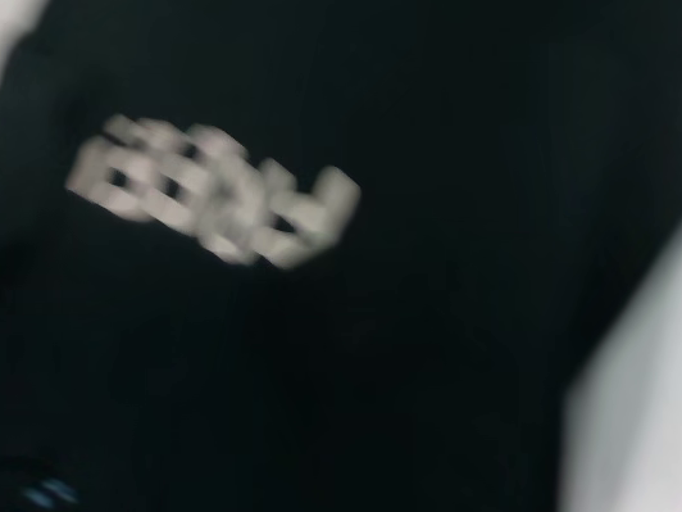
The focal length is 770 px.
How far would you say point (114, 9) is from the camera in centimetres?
46.1

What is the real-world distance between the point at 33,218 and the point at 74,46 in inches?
4.43

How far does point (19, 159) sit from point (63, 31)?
0.09 m

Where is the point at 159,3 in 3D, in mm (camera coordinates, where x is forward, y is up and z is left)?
(444, 142, 102)

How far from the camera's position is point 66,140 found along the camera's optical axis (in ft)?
1.43

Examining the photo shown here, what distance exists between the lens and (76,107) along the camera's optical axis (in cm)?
44.2

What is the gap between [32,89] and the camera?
467 millimetres

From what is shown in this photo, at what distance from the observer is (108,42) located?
452 mm

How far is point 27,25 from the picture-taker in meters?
0.50

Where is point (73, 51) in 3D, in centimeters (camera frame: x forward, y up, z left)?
(46.3, 12.0, 15.7)

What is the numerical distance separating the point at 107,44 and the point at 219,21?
0.08m

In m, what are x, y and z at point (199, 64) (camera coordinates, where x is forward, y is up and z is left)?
(0.410, 0.100, 0.074)

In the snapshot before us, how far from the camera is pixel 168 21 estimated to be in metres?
0.43

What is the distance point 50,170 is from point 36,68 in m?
0.08

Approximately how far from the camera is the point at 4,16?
0.52 metres

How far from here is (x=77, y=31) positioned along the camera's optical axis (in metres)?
0.47
